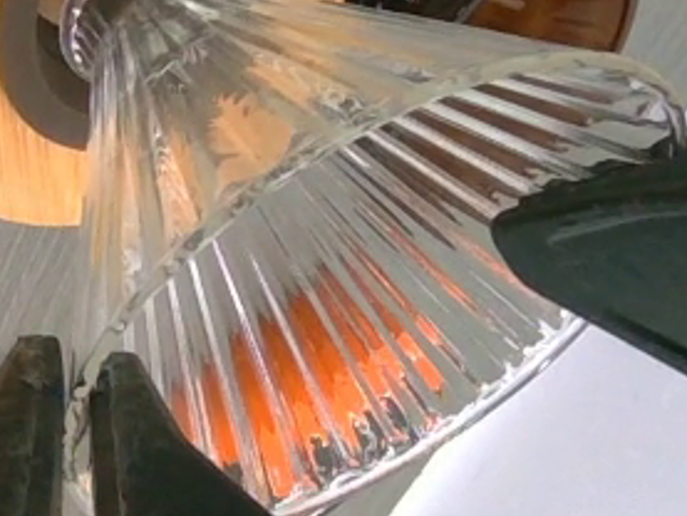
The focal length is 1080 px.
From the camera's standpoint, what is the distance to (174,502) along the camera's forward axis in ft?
0.28

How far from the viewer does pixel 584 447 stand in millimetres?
768

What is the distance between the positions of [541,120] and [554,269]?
0.90 inches

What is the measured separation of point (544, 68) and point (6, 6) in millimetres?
85

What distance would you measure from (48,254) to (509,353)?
274mm

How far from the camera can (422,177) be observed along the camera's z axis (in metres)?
0.19

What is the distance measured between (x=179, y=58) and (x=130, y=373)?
2.40 inches

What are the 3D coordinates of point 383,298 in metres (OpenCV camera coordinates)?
(0.006, 0.007, 0.192)

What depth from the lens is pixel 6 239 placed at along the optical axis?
40.5 cm

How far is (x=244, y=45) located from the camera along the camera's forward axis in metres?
0.16

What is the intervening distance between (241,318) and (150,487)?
0.10 m

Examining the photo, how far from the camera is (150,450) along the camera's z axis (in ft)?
0.31

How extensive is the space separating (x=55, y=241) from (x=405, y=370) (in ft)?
0.86

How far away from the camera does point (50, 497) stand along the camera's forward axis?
87 millimetres

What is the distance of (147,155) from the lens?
0.489 feet

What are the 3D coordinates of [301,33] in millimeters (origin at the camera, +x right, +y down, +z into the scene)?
(-7, -33, 161)

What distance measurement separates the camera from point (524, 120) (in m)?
0.17

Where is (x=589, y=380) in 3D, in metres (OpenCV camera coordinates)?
(0.155, 0.080, 0.767)
